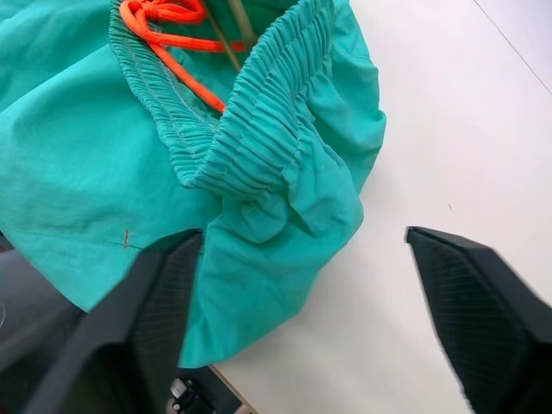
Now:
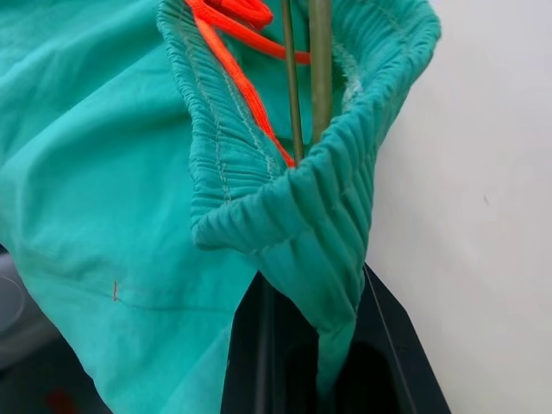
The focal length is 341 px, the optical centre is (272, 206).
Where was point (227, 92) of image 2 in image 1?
moved
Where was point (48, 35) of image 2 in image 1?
[90, 49]
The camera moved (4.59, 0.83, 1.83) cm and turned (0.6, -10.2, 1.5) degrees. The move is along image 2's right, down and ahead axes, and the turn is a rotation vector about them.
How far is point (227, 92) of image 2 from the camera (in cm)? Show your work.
Match in image 1: it moved, so can't triangulate
Estimated depth ≈ 9.6 cm
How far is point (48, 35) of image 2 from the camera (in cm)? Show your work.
Match in image 1: (90, 49)
Lens distortion: small
Corrected for the turn = (90, 49) rotated by (-0.6, 10.2, -1.5) degrees = (159, 68)
Disparity in x = 159 − 48 = 111 px
Pixels from centre = 159 − 272 = -113 px
Depth = (focal length × move right − pixels from centre × move ahead) ÷ disparity = (341 × 4.59 − (-113) × 1.83) ÷ 111 = (1565.19 − (-206.79)) ÷ 111 = 1771.98 ÷ 111 = 16.0 cm
